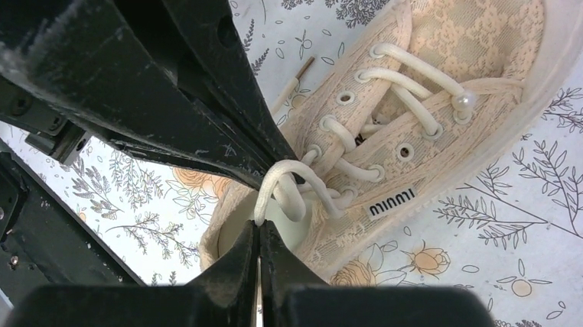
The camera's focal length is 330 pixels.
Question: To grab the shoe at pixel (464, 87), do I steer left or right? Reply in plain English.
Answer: To grasp the shoe at pixel (464, 87), the jaws have to slide right.

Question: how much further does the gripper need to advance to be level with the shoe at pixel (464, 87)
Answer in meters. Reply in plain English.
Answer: The forward distance from the fingertips along the approach axis to the shoe at pixel (464, 87) is 0.047 m.

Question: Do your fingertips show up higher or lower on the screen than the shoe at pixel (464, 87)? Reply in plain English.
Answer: In the photo, the fingertips appear lower than the shoe at pixel (464, 87).

